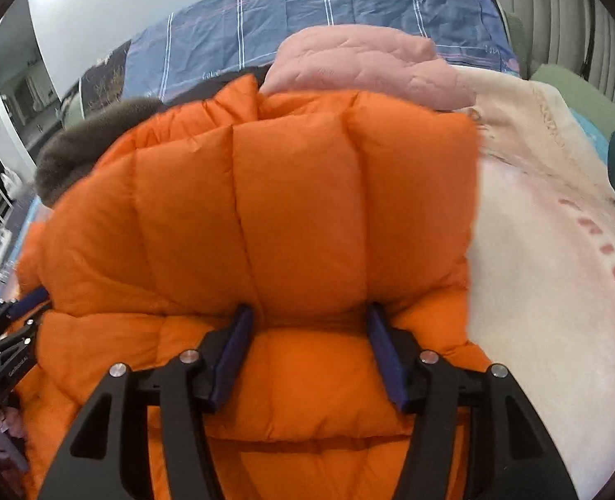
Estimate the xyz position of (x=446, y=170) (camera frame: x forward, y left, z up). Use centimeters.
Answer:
(8.7, -5.5, 3.1)

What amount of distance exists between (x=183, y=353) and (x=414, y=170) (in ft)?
0.351

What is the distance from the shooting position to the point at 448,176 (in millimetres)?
87

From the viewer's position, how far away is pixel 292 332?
110mm

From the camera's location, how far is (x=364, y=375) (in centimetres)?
9.3

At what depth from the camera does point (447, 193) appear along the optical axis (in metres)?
0.089

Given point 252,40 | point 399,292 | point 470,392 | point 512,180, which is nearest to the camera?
point 470,392

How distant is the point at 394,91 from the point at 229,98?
0.145m

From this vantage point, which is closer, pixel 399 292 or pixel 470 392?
pixel 470 392

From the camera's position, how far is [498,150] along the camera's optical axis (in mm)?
271

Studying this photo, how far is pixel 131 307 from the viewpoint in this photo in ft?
0.352

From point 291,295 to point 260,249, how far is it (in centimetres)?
2.4

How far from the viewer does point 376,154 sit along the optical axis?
8.6 centimetres

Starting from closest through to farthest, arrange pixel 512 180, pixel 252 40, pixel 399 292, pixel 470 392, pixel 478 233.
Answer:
pixel 470 392 → pixel 399 292 → pixel 478 233 → pixel 512 180 → pixel 252 40

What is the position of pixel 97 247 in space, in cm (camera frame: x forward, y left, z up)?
(10.3, 11.3, 0.1)

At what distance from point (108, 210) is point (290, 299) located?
10.3cm

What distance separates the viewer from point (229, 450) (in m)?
0.079

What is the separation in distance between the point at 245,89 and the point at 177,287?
0.451 ft

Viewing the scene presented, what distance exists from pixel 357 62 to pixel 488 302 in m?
0.219

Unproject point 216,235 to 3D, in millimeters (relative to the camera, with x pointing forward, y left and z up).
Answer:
(98, 36, 6)

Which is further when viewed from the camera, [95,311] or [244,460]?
[95,311]

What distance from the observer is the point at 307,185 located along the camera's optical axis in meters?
0.089

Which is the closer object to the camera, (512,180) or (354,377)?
(354,377)
